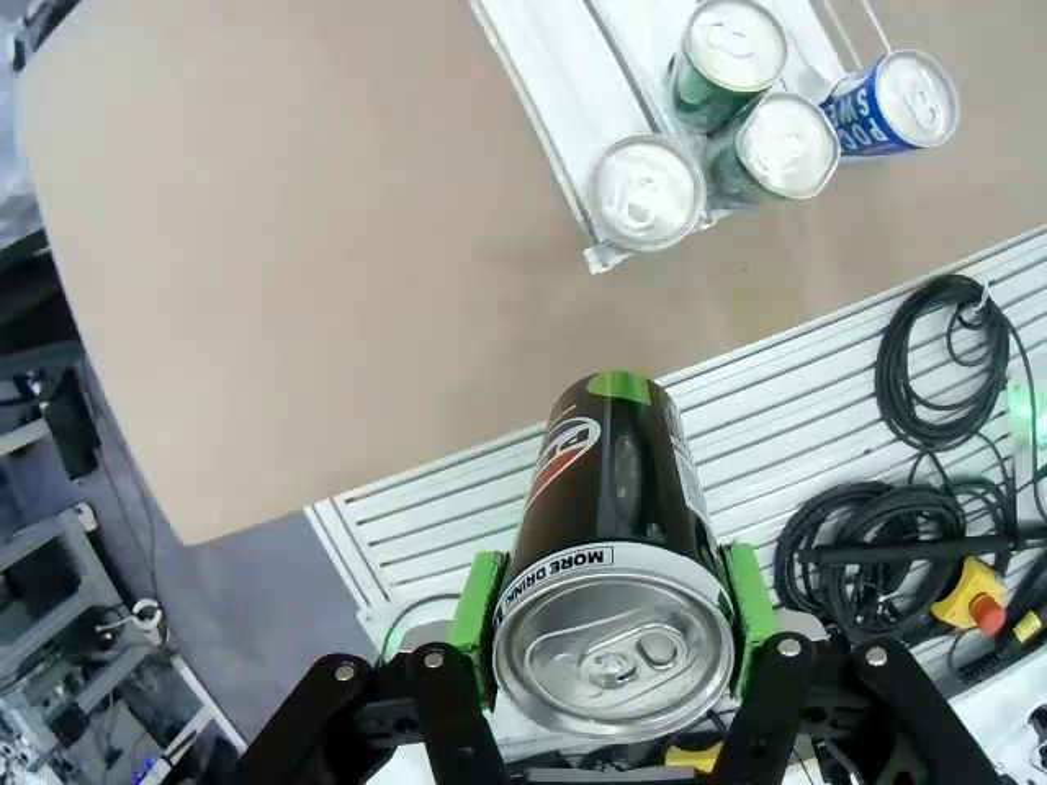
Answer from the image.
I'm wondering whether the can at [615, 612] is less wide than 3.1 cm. Nope
